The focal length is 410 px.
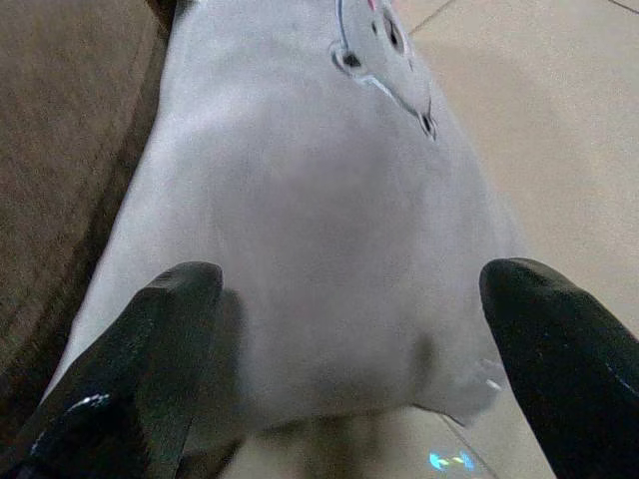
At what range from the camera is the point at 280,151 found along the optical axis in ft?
0.427

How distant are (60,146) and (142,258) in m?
0.066

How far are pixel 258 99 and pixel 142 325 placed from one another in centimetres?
9.0

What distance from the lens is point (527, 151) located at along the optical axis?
47.7 centimetres

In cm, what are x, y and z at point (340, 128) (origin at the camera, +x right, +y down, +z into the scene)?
(0.6, -3.7, 13.5)

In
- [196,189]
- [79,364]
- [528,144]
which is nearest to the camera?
[79,364]

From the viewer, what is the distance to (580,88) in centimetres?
49.5

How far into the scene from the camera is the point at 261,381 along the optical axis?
0.140 m

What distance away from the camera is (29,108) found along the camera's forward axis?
0.147m

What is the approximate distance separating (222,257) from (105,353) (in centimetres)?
6.3

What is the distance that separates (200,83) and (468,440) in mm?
383

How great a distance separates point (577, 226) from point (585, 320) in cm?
42.9

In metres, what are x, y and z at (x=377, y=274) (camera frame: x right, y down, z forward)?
(0.020, 0.013, 0.148)

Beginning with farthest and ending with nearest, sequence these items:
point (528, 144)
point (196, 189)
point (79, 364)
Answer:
point (528, 144), point (196, 189), point (79, 364)

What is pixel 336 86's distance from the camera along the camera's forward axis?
14.3 cm

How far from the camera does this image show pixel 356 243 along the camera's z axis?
0.458ft

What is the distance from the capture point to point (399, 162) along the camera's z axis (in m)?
0.142

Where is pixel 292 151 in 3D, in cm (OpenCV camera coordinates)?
(-0.9, -2.8, 13.0)

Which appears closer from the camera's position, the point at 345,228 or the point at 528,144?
the point at 345,228

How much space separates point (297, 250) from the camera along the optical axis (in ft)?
0.429

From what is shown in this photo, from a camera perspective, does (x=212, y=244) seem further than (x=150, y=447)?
Yes

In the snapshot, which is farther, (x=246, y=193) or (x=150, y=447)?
(x=246, y=193)

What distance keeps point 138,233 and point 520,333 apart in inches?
4.31
